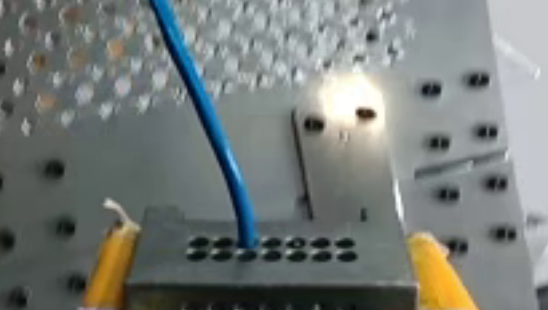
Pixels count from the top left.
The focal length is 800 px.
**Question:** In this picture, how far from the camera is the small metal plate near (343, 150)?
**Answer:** 43.2 cm.

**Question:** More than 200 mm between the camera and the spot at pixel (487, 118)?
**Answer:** yep

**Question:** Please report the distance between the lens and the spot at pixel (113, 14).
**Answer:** 41.0 cm, roughly.

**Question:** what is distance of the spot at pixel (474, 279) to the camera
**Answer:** The camera is 45.3 cm from the spot at pixel (474, 279).

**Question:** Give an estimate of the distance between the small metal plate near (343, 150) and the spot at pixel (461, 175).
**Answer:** Best guess: 7.1 cm.

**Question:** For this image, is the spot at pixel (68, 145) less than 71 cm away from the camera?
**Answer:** yep

